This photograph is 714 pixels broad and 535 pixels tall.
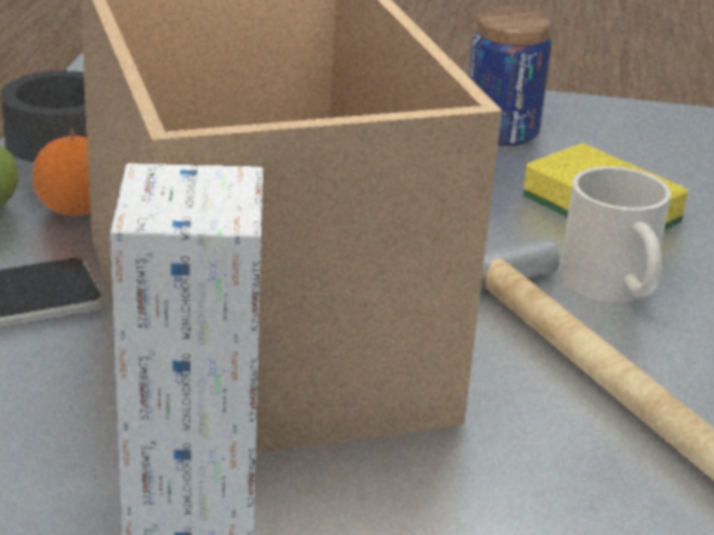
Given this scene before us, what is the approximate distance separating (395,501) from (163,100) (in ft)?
1.245

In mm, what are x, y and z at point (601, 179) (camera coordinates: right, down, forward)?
(187, -68, 1041)

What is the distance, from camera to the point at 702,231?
112.5 cm

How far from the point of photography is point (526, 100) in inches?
48.27

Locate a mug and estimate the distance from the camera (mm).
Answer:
[614, 236], 991 mm

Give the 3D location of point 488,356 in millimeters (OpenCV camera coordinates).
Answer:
(91, 62, 943)

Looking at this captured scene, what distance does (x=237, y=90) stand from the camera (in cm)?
102.7

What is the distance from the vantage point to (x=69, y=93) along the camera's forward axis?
1.229m

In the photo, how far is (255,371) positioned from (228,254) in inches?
2.71

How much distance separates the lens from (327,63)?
1.039 metres

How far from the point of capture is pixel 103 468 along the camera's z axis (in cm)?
81.1

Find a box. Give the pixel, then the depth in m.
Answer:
(187, 365), 0.665 m

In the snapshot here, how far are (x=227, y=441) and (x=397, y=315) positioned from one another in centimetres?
16.4

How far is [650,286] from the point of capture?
3.191ft

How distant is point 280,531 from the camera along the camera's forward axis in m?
0.772
